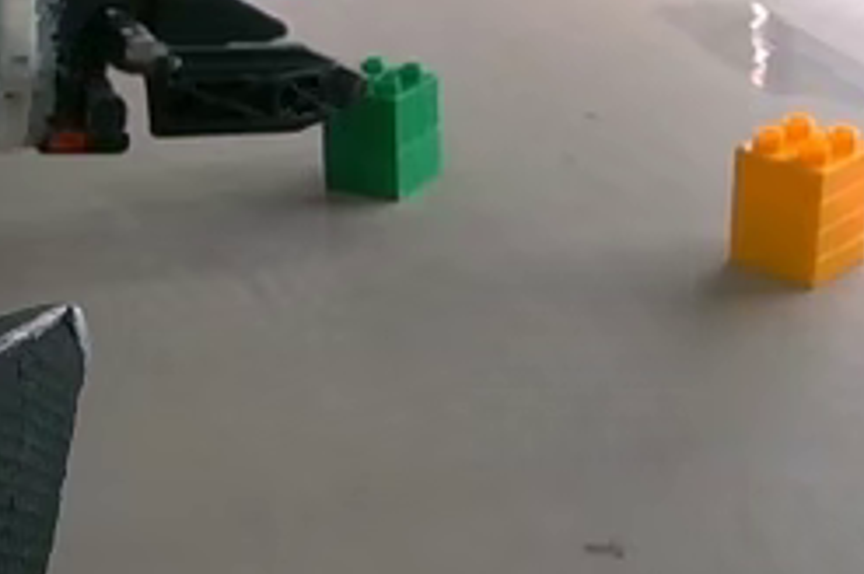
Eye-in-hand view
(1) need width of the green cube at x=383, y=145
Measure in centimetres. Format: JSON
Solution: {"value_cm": 3.9}
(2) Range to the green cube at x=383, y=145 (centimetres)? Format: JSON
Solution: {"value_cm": 46.7}
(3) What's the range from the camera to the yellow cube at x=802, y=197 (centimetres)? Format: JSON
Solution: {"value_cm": 39.5}
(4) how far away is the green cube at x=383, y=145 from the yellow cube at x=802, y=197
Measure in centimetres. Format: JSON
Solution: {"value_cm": 14.4}
